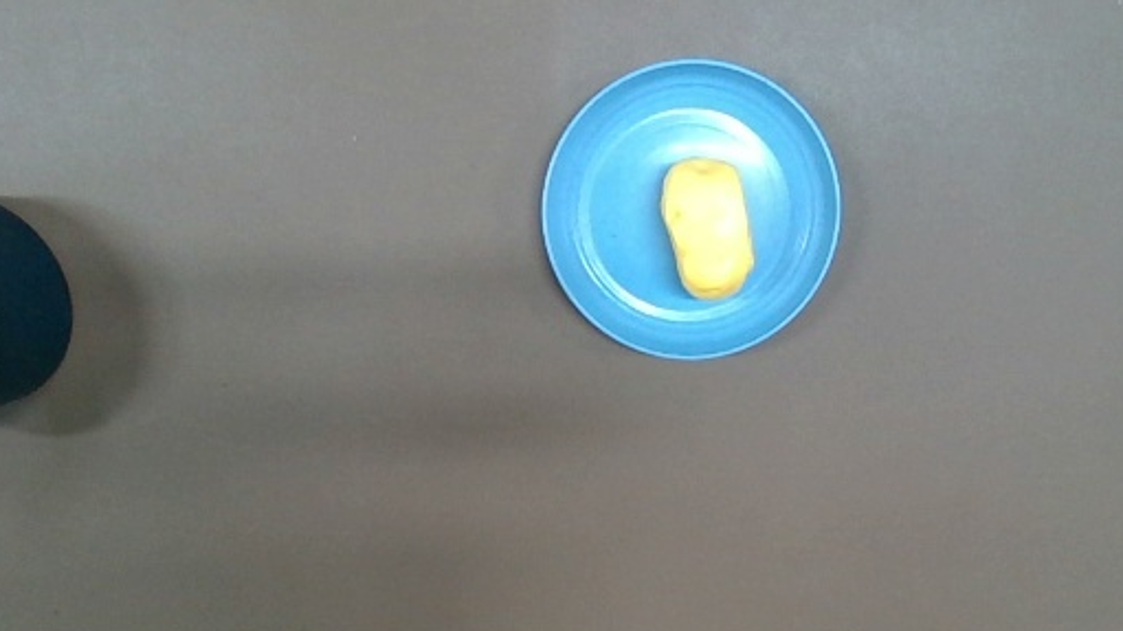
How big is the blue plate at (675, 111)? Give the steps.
Physical size: about 19.8 cm
Edges: (585, 315), (797, 104)
Size in the image = sqrt((797 - 585)^2 + (315 - 104)^2) = 299 px
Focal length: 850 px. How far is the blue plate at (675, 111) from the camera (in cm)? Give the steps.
Depth = focal length * physical size / size in the image = 850 * 19.8 / 299 = 56.3 cm
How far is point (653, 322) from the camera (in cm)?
59.4
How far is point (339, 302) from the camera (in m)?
0.613
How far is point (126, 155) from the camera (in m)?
0.597
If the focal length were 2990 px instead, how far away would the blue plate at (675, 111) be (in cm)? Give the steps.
Depth = focal length * physical size / size in the image = 2990 * 19.8 / 299 = 198.0 cm
